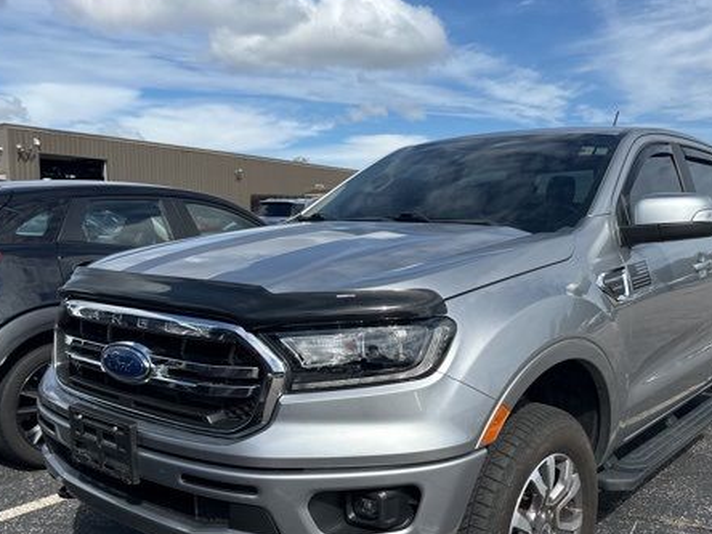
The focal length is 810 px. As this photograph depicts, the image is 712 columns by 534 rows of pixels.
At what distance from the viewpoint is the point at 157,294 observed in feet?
8.45

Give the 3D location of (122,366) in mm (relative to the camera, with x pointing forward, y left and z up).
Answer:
(2625, 742, -319)

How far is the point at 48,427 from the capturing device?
305 cm

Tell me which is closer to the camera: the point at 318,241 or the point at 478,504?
the point at 478,504

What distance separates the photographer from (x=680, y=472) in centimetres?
447

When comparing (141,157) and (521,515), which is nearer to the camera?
(521,515)

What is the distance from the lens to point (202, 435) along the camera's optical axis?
2.40 metres

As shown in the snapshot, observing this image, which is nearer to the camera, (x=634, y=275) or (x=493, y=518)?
(x=493, y=518)

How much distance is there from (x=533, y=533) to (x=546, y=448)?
12.0 inches

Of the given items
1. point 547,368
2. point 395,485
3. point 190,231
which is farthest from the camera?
point 190,231

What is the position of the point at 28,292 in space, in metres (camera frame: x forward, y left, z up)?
(4.50, 1.77, -0.14)

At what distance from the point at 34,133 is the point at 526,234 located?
106 ft

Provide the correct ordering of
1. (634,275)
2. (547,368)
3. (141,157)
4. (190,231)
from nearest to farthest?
(547,368), (634,275), (190,231), (141,157)

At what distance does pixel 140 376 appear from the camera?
2574 millimetres

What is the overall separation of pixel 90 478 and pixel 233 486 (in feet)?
2.59

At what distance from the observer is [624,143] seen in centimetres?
372

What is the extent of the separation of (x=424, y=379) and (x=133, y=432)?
94 centimetres

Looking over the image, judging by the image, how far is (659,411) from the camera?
3.69 metres

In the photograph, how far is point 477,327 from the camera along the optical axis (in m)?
2.42

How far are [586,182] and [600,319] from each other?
0.76 m

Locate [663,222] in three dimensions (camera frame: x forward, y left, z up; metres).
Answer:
(3.16, -1.23, 0.18)

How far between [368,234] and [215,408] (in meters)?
1.06

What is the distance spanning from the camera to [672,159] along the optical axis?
4.24m
